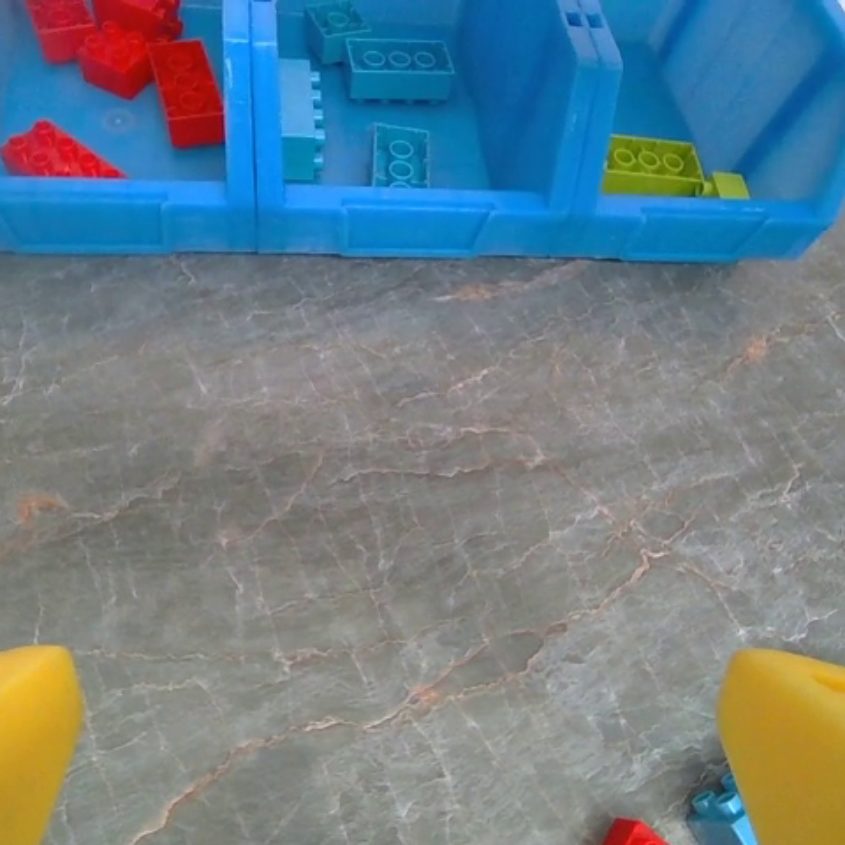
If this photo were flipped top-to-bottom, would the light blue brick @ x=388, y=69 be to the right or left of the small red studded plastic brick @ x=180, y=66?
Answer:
Right
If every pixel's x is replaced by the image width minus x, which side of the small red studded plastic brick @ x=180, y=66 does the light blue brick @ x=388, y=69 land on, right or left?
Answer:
Left
